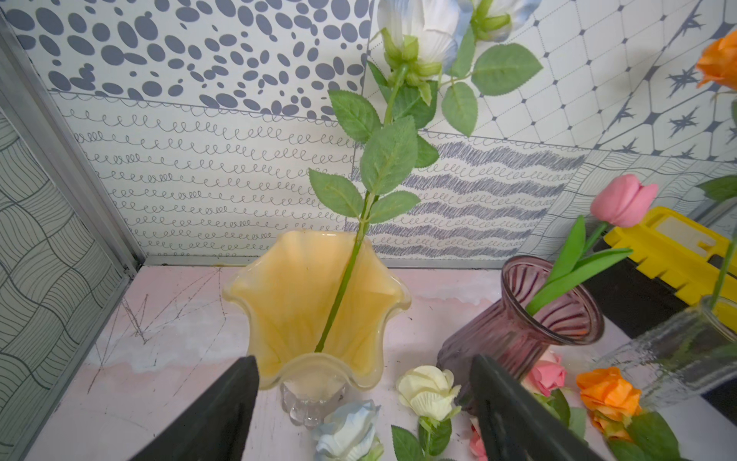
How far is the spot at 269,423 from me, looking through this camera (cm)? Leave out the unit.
32.9
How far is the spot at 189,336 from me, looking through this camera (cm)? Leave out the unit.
38.6
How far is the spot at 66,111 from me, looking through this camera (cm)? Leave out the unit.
32.8
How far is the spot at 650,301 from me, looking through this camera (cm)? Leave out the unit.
46.0
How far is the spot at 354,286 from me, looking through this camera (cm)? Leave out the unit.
26.5
